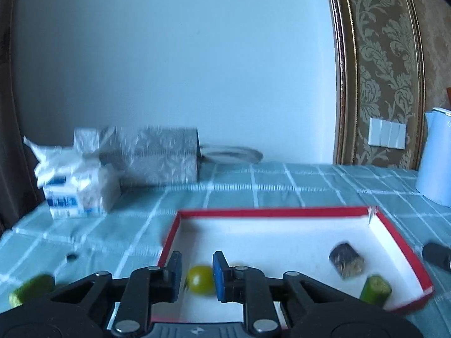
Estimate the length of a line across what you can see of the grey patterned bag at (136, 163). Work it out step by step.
Physical size ≈ 12.2 cm
Edge pixels: (136, 128), (136, 185)
Size in pixels = 185 − 128 = 57 px
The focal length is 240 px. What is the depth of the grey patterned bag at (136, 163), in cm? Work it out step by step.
Distance from the camera = focal length × physical size / size in pixels = 240 × 12.2 / 57 = 51.4 cm
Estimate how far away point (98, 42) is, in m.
0.642
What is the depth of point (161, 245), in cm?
32.0
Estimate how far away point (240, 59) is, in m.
0.628
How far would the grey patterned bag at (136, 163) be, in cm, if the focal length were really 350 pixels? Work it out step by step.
Distance from the camera = focal length × physical size / size in pixels = 350 × 12.2 / 57 = 74.9 cm
